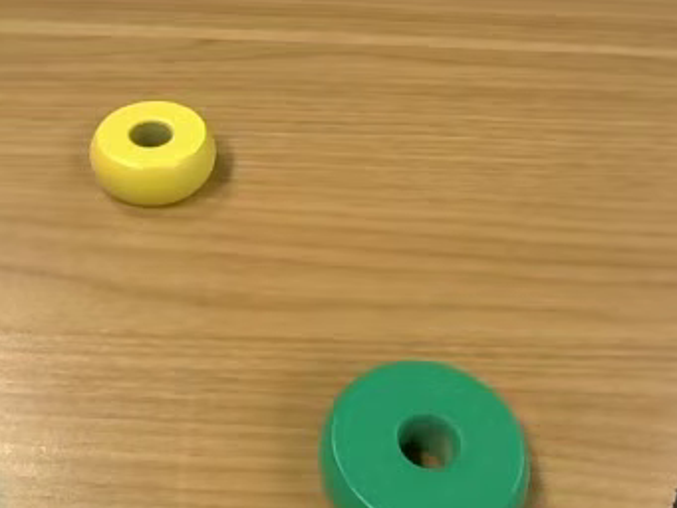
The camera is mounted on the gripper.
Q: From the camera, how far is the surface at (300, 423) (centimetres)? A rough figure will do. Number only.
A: 24
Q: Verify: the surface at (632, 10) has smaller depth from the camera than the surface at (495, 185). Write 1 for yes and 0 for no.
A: 0
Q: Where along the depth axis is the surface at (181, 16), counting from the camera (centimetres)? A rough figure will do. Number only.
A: 40
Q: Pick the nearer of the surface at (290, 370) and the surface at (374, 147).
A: surface at (290, 370)
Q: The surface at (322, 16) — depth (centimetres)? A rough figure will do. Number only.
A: 41
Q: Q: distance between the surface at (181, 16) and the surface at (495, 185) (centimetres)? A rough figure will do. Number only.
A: 19
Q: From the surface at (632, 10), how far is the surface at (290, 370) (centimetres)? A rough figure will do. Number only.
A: 31
